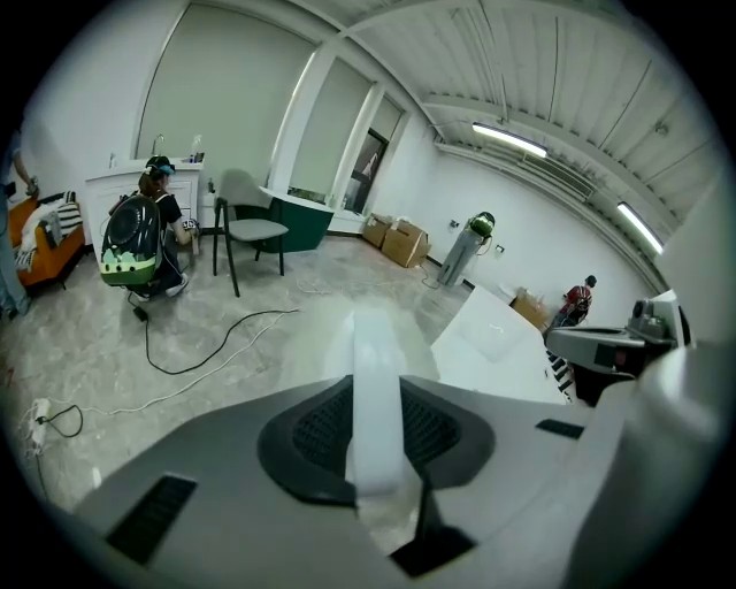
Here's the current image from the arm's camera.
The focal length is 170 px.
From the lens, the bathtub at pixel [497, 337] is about 1.3 metres away.
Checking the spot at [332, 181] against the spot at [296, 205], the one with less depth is the spot at [296, 205].
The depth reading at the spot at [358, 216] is 3.0 metres.
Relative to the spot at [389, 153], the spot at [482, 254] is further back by 0.6 metres.
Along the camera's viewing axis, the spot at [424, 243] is 2.8 metres out.
